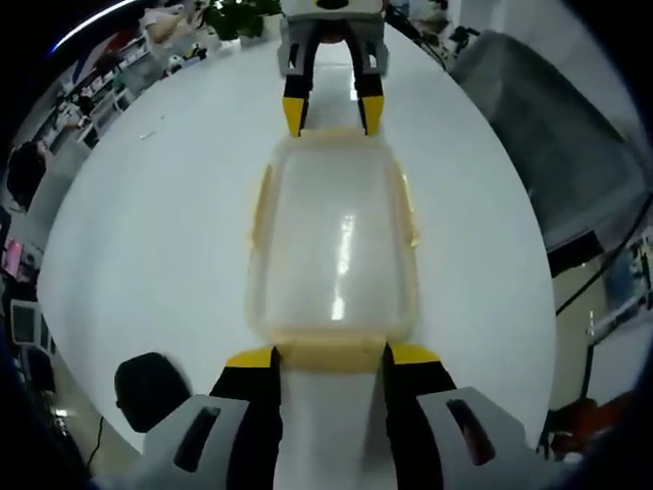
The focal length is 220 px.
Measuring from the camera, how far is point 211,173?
192 millimetres

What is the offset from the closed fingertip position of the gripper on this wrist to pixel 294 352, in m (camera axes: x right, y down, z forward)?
(-0.021, 0.016, -0.001)

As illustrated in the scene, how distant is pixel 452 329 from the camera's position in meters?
0.124

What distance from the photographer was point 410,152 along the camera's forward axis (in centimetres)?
19.1

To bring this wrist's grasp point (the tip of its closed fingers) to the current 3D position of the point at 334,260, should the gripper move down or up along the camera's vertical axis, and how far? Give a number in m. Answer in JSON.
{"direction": "up", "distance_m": 0.041}

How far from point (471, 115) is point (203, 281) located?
391 mm

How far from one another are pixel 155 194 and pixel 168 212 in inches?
2.04

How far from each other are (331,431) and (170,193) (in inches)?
10.41

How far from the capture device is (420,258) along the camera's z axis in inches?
5.75

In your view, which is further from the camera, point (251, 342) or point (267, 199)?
point (267, 199)

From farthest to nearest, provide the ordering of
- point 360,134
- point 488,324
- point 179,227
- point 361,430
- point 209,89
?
1. point 209,89
2. point 360,134
3. point 179,227
4. point 488,324
5. point 361,430

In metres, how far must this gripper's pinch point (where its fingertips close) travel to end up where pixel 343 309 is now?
0.017

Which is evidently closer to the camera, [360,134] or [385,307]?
[385,307]

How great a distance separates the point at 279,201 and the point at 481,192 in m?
0.188

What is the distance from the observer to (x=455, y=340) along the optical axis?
12.1 centimetres

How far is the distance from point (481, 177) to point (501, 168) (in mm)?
49

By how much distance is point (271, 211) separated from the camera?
6.56 inches

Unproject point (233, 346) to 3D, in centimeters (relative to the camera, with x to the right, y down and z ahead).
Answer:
(-6.7, 6.8, 12.5)

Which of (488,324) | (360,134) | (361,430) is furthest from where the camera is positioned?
(360,134)

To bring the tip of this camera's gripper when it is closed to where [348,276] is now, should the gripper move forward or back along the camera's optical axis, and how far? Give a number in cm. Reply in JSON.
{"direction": "forward", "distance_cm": 1.9}

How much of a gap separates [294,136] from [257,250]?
0.388 feet

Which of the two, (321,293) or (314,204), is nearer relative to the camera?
(321,293)

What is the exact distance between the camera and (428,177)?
0.581 feet

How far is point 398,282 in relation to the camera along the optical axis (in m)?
0.140

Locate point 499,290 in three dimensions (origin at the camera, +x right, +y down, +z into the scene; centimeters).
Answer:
(13.3, 3.5, 13.2)

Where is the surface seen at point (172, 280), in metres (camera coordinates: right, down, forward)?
(-0.134, 0.029, 0.146)

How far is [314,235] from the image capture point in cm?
15.6
